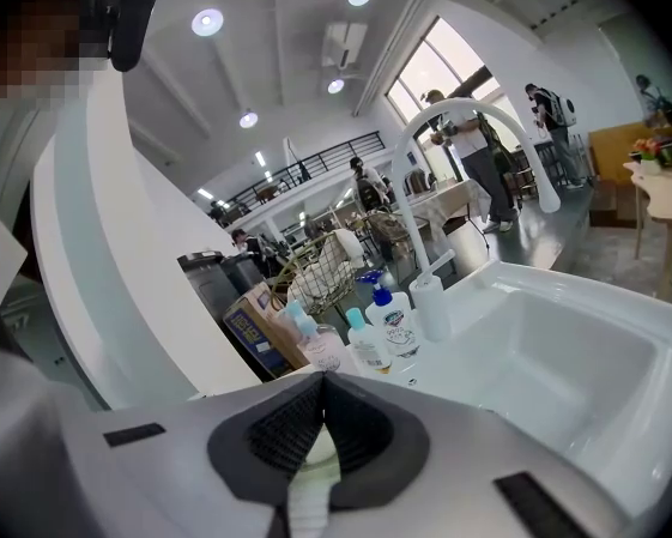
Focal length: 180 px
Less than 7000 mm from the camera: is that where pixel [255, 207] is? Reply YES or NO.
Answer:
YES
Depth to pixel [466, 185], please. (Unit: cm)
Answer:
129.5 cm from the camera.
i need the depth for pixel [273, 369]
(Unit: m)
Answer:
I'd say 0.773 m.
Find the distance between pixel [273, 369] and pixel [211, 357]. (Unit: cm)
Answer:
It's about 45.8 cm.
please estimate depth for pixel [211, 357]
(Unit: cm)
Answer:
Close to 39.2 cm.
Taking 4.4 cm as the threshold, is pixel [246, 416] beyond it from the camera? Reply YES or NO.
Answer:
YES
